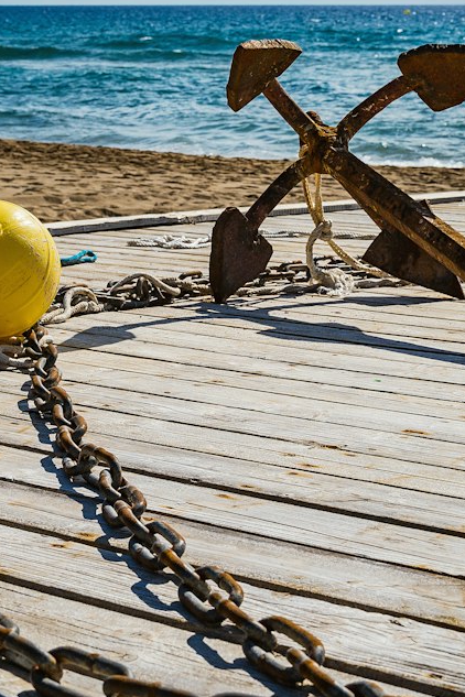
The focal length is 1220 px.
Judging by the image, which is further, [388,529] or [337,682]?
[388,529]

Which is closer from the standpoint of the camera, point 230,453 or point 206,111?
point 230,453

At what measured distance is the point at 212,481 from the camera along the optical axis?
2.86 metres

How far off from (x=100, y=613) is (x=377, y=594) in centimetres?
50

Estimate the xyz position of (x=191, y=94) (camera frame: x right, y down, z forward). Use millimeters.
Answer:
(-1013, -6304, 29741)

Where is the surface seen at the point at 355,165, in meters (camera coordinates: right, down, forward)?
(0.45, -0.67, 4.45)

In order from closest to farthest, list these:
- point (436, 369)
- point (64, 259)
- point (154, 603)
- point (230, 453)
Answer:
point (154, 603), point (230, 453), point (436, 369), point (64, 259)

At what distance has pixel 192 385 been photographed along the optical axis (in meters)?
3.66

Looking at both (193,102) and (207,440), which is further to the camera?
(193,102)

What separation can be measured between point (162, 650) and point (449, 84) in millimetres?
2799

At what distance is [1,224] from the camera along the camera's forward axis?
3804mm

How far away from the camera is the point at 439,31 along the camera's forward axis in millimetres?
67345

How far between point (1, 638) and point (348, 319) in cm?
287

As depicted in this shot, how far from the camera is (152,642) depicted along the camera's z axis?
2097mm

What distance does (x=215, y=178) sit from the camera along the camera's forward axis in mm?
14560

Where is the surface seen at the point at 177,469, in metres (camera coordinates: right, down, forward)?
(-0.13, 0.28, 2.94)

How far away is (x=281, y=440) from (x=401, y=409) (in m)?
0.49

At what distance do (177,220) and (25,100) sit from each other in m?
22.1

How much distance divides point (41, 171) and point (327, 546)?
1294 cm

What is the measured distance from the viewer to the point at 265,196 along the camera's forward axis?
15.2 feet

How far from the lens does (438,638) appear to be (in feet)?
7.02

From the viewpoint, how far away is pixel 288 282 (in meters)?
5.32

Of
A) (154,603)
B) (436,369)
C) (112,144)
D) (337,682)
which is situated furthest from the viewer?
(112,144)
